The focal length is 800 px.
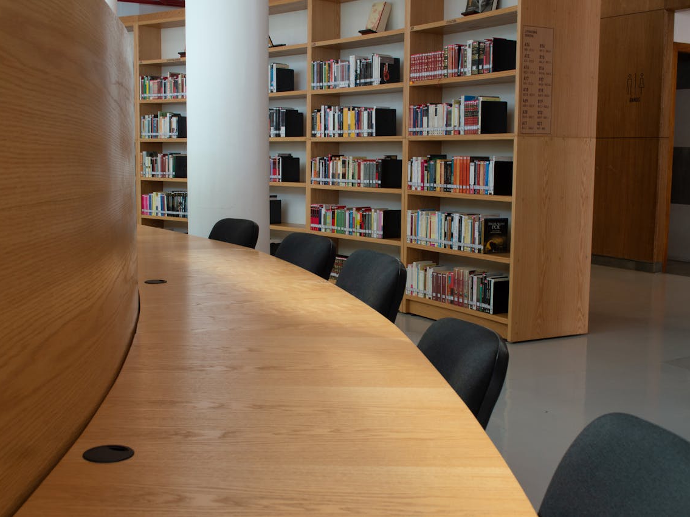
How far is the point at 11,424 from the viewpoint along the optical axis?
0.86 meters

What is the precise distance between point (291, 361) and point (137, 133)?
24.1 ft

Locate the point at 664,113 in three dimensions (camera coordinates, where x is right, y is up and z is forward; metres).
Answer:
(3.30, 1.50, 8.24)

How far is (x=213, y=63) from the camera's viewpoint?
5.04 m

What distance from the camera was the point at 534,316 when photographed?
5.22m

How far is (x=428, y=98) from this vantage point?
599 cm

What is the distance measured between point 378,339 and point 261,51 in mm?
3601

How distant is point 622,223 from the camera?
8.66 meters

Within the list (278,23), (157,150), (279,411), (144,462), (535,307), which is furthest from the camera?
(157,150)

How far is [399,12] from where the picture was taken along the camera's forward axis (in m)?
6.34

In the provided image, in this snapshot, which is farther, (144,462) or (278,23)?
(278,23)

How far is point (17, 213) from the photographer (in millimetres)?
853

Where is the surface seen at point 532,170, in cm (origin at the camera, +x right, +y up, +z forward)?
(120, 56, 508)

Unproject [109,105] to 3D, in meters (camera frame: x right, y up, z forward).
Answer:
(-0.41, 0.27, 1.40)

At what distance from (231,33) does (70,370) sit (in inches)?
166

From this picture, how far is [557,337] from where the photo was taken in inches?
211

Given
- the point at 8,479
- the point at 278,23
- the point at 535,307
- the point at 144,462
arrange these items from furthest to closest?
the point at 278,23 > the point at 535,307 > the point at 144,462 > the point at 8,479

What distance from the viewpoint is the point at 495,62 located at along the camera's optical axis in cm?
524

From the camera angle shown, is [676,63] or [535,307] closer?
[535,307]

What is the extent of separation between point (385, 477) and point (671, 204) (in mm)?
9026

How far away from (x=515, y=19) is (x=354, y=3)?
6.23ft

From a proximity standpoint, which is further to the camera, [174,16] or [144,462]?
[174,16]

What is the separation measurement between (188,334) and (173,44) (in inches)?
290
